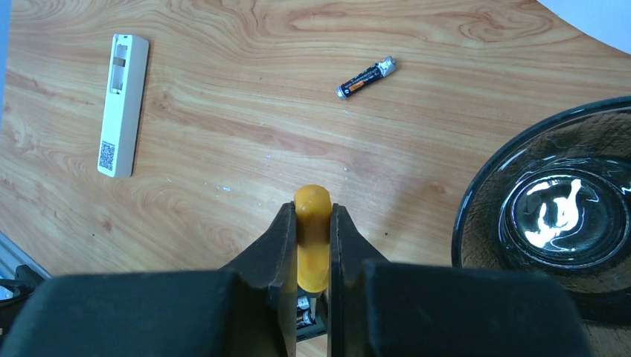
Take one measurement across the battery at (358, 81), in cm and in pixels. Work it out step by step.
Real size ≈ 4.3 cm
Opposite edges: (337, 94), (395, 61)
Size in pixels = √((395 − 337)² + (94 − 61)²) = 67 px
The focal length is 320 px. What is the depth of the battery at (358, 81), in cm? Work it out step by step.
Distance from the camera = focal length × real size / size in pixels = 320 × 4.3 / 67 = 20.5 cm
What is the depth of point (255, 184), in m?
0.268
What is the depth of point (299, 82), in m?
0.247
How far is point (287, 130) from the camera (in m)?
0.252
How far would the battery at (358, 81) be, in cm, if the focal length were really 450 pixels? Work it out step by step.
Distance from the camera = focal length × real size / size in pixels = 450 × 4.3 / 67 = 28.9 cm
